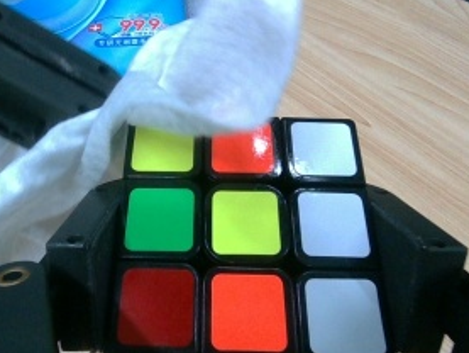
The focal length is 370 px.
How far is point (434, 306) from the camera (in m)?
0.062
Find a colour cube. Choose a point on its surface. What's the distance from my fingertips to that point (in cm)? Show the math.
Where the fingertips would meet: pixel (228, 211), depth ≈ 11.2 cm
Colour cube: pixel (248, 241), depth ≈ 7.2 cm
Ahead = object depth - fingertip depth = 7.2 - 11.2 = -4.0 cm
Right of the fingertips ≈ 0.1 cm
Down from the fingertips ≈ 0.4 cm
Distance = sqrt(ahead^2 + right^2 + down^2) = sqrt((-4.0)^2 + 0.1^2 + 0.4^2) = 4.0 cm
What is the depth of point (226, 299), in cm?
6.6
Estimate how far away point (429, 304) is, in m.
0.062
